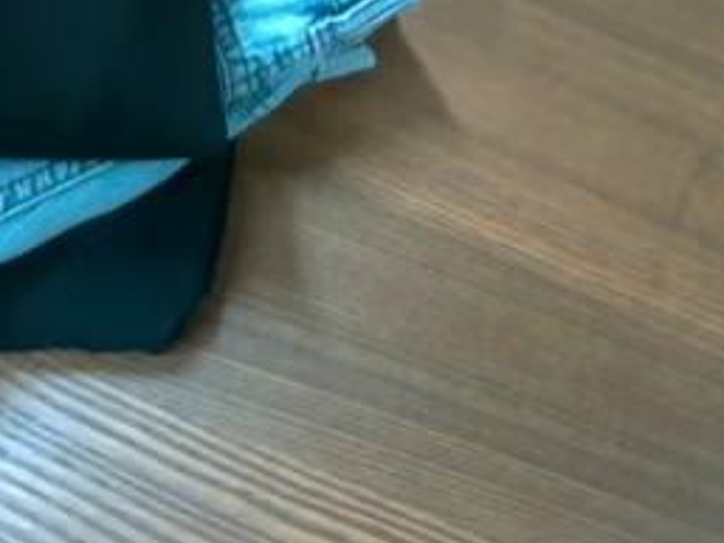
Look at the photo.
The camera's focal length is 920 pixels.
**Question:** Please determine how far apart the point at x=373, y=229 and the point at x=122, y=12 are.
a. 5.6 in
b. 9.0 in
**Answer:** a

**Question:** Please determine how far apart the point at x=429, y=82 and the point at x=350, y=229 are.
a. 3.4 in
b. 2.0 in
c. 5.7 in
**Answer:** a

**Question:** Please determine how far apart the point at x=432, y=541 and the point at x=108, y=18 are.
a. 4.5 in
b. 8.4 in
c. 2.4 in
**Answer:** b

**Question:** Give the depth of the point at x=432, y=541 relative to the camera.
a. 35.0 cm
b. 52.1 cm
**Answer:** a

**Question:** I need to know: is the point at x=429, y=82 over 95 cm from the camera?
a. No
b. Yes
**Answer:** a

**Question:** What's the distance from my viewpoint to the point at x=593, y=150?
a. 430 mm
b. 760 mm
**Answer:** a

